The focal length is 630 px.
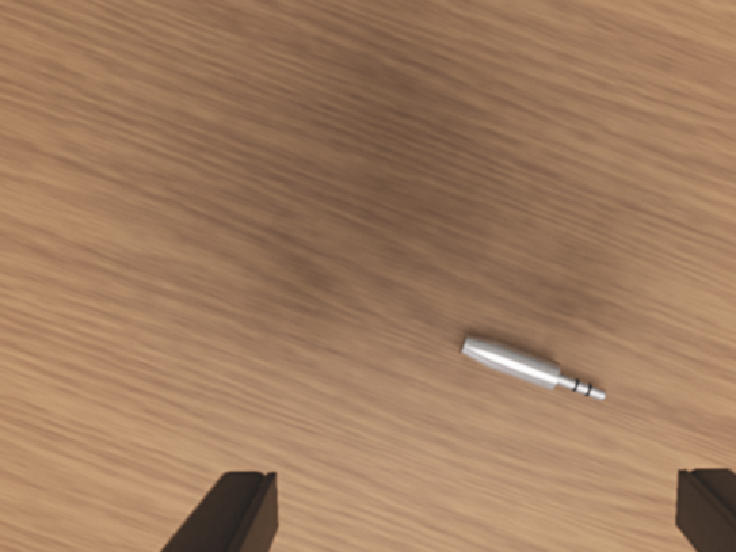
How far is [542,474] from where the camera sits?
0.167 metres

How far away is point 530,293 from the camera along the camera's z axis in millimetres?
162

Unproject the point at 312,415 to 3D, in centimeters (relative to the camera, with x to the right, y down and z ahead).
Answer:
(-1.5, 3.7, 16.9)

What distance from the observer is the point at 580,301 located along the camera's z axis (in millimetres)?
162

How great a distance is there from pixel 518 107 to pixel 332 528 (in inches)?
4.76

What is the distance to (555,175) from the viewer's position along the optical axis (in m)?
0.159

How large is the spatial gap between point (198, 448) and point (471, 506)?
2.93 inches

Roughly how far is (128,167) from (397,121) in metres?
0.070

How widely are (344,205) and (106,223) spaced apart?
0.062 m

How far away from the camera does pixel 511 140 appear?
15.9cm

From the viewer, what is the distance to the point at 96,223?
6.62 inches

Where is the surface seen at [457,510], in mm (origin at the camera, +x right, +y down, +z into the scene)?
(24, 63, 169)

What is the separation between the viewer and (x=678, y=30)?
0.153 metres

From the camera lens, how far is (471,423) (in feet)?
0.547
